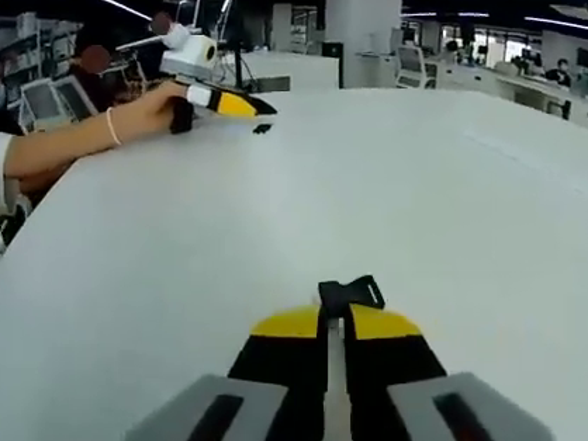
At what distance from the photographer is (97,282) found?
0.547ft

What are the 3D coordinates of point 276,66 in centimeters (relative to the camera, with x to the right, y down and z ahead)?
(-15.6, -110.2, 192.8)

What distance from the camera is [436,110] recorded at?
546 millimetres

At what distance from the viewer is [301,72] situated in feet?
6.446

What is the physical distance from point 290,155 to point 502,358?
283mm

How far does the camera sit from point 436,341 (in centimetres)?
12.3

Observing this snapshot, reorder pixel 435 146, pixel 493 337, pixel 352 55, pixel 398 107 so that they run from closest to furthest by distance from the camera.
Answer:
pixel 493 337
pixel 435 146
pixel 398 107
pixel 352 55

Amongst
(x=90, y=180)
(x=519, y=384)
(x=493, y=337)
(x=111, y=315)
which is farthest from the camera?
(x=90, y=180)

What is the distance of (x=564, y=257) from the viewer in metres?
0.149

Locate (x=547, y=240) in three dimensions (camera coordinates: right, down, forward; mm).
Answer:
(196, 25, 169)

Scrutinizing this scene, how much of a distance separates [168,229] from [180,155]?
0.156 metres

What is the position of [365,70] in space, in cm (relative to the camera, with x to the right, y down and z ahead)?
(107.1, -233.9, 409.3)

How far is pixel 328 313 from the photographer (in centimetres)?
11.9

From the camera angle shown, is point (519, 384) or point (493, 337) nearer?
point (519, 384)

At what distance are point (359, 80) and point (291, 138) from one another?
447.6 cm

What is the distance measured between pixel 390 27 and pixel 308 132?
190.74 inches

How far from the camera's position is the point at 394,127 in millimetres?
421

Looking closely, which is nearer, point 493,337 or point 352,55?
point 493,337

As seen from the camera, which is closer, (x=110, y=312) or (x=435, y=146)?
(x=110, y=312)

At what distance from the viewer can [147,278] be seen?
0.563 ft

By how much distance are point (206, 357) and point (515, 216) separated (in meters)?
0.250

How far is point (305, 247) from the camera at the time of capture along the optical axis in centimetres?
19.2

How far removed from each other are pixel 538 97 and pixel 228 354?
130.16 inches
